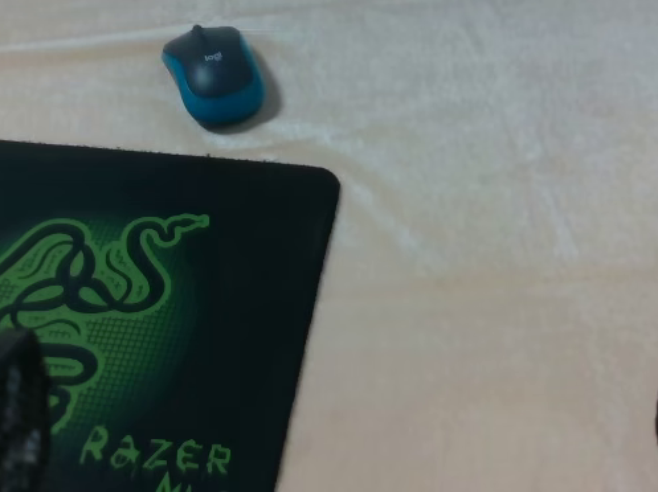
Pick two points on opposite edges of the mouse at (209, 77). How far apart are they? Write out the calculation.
Real span ≈ 5.4 cm
Edge pixels: (180, 91), (253, 56)
Span in the image = √((253 - 180)² + (91 - 56)²) = 81 px
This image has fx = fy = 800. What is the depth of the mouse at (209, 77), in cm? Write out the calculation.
Distance from the camera = focal length × real span / span in the image = 800 × 5.4 / 81 = 53.3 cm
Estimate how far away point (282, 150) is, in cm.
50.9
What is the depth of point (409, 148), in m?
0.51
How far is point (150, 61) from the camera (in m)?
0.57
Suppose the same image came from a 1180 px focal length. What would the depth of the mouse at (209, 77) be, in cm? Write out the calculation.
Distance from the camera = focal length × real span / span in the image = 1180 × 5.4 / 81 = 78.7 cm
